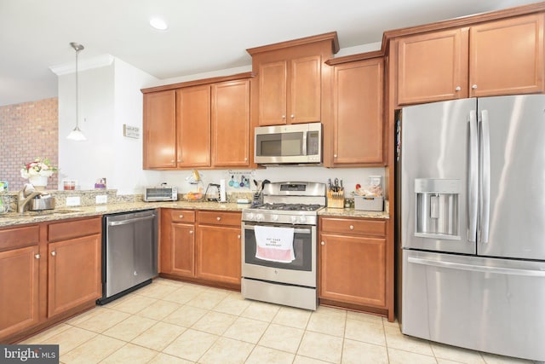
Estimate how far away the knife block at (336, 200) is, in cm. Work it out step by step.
Edges: (339, 190), (339, 208)
Real size ≈ 19.9 cm
Size in the image = 208 − 190 = 18 px
Focal length ≈ 250 px
Distance = focal length × real size ÷ size in the image = 250 × 19.9 ÷ 18 = 276.4 cm
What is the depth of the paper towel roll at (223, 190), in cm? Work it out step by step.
Edges: (223, 178), (223, 202)
Real size ≈ 30.8 cm
Size in the image = 202 − 178 = 24 px
Distance = focal length × real size ÷ size in the image = 250 × 30.8 ÷ 24 = 320.8 cm
